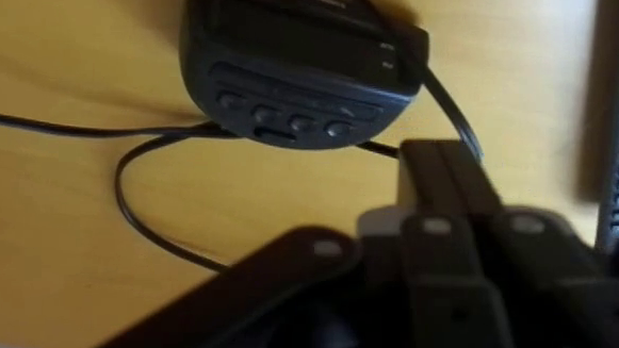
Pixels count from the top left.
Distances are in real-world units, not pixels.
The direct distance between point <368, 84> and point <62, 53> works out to 137 mm.
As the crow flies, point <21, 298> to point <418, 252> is 431 mm.
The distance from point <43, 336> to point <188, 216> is 179 mm.
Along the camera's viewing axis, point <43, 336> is 536 mm out.
